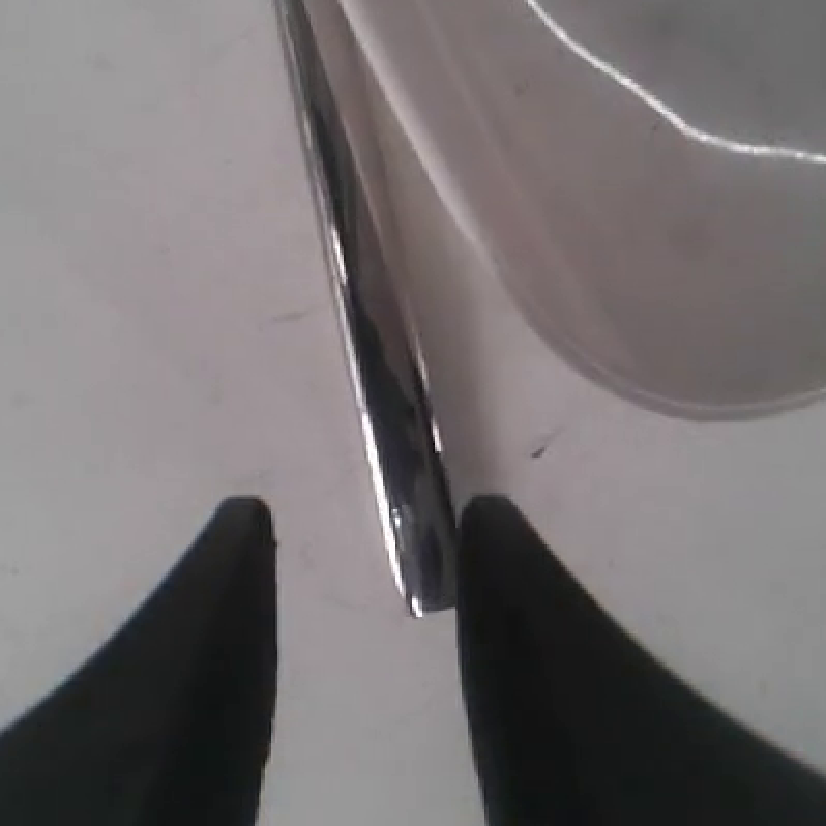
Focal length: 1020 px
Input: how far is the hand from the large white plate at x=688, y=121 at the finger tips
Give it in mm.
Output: 82 millimetres.
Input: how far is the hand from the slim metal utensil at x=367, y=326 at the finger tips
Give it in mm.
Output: 40 millimetres.
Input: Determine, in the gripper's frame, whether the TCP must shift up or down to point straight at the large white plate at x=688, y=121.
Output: Up.
